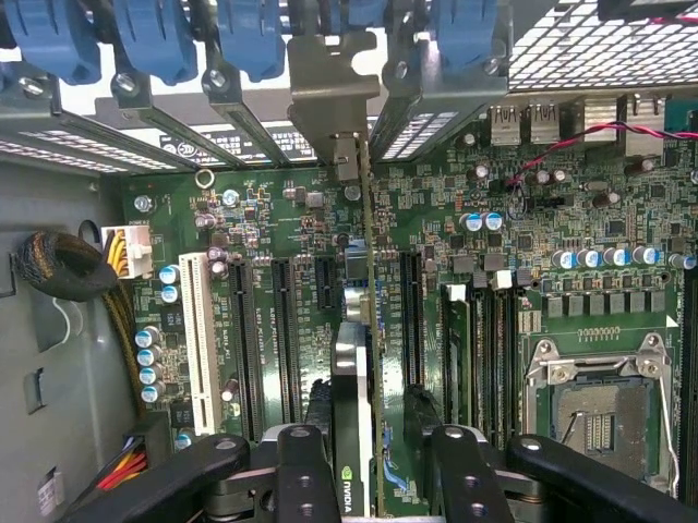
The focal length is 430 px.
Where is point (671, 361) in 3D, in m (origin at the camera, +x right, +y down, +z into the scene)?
(0.166, 0.049, 0.218)

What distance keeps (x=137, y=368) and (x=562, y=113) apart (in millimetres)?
234

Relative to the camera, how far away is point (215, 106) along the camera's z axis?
0.326 feet

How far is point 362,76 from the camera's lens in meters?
0.094

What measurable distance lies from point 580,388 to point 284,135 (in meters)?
0.190

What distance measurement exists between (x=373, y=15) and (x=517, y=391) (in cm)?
19.1

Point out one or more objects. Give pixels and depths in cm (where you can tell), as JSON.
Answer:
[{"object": "empty CPU socket", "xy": [589, 382], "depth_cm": 21.7}, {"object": "green motherboard", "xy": [273, 218], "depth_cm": 20.6}, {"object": "gpu", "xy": [351, 371]}]

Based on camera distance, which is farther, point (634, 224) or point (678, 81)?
point (634, 224)

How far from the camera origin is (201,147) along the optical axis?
0.497 ft

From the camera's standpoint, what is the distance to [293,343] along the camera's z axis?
0.212 m

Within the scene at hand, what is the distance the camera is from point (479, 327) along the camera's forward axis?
21.2cm

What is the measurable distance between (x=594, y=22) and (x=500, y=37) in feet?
0.115

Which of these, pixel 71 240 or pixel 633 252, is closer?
pixel 71 240

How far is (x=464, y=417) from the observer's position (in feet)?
0.704

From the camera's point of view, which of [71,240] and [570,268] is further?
[570,268]

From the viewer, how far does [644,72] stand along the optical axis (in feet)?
0.499

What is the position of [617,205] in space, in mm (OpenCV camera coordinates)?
(133, -30, 209)

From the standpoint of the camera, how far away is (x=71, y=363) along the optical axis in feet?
0.564
